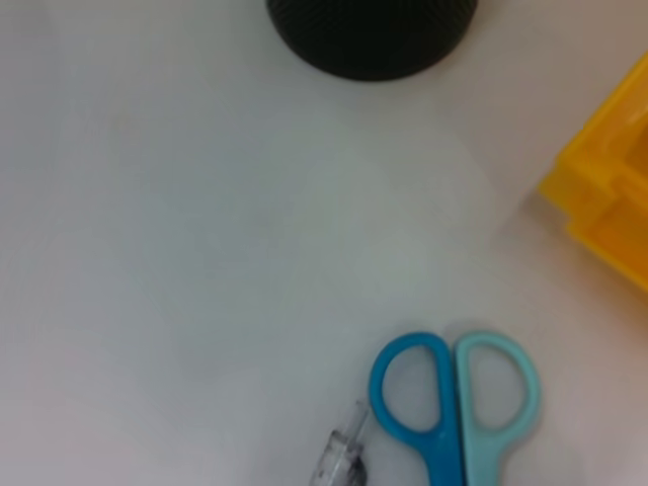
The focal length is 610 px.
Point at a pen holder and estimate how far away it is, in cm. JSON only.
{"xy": [356, 39], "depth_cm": 20.0}
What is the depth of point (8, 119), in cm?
22.3
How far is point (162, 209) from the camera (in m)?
0.215
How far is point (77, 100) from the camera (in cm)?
22.5
